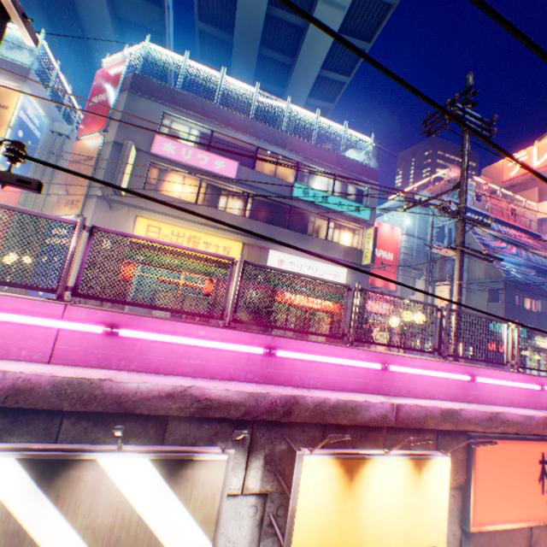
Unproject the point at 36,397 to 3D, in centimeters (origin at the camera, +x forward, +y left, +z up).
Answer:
(310, 269, -141)

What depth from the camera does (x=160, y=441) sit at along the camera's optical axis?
3607mm

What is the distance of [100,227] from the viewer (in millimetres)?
4402

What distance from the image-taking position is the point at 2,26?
2.35 m

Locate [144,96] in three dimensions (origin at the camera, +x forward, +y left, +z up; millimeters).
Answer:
(14719, 6922, 9544)

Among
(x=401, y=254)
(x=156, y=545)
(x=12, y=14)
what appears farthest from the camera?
(x=401, y=254)

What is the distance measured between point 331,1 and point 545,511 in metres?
26.9

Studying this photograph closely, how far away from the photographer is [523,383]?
6.57m

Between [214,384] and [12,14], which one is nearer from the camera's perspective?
[12,14]

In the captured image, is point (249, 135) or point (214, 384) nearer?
point (214, 384)

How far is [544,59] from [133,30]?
118 feet

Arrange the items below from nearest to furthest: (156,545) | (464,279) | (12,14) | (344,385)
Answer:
1. (12,14)
2. (156,545)
3. (344,385)
4. (464,279)

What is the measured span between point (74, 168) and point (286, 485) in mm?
17461

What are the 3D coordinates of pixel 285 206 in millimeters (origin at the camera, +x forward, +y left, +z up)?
(17266, -782, 4235)

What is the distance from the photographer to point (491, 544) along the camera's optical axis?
17.4 ft

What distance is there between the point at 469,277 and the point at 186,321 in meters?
26.5

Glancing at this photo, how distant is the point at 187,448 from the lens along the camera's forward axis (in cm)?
317

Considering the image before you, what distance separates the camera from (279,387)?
4316 millimetres

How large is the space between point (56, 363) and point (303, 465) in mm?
3518

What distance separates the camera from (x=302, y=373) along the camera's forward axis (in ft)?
15.6

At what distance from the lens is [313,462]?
142 inches

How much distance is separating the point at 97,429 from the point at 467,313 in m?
7.93
